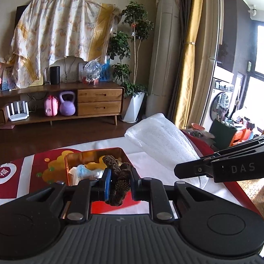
the red tin box at (x=93, y=154) to the point at (x=141, y=37) dist - 1.61m
the wooden TV cabinet at (x=60, y=105) camera distance - 1.48m
the point at (x=207, y=57) depth from viewpoint - 1.49m
distance from camera to the point at (x=11, y=99) - 1.25m
estimated depth of the red tin box at (x=93, y=154) - 0.46m
the point at (x=242, y=90) depth from viewpoint - 2.32m
the point at (x=141, y=37) distance to camera - 1.53m
